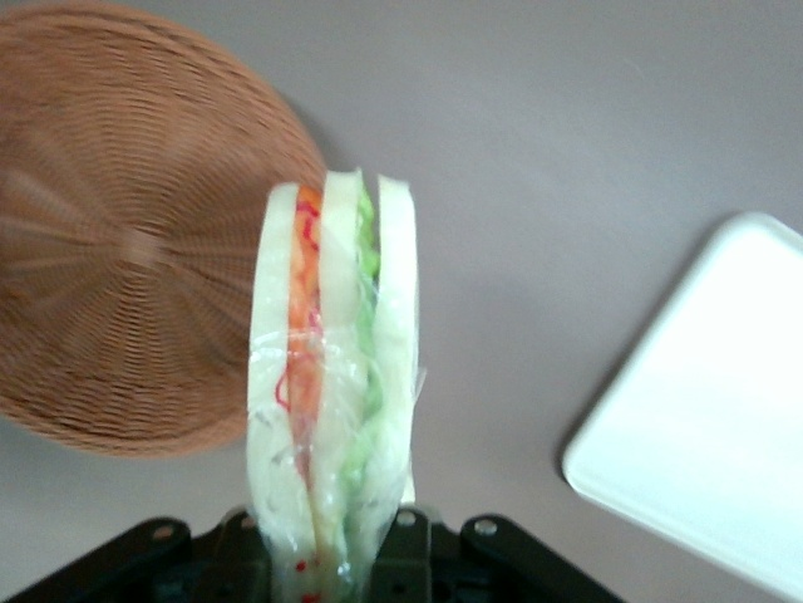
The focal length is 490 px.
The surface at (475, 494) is 0.000 meters above the tabletop.
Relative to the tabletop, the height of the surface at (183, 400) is 0.039 meters.
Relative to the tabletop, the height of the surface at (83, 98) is 0.022 meters.
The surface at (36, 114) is 0.025 meters above the tabletop.
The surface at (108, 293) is 0.015 meters above the tabletop.
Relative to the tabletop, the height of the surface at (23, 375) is 0.053 meters.
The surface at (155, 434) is 0.059 meters above the tabletop.
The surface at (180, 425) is 0.053 meters above the tabletop.
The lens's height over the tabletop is 0.381 meters.
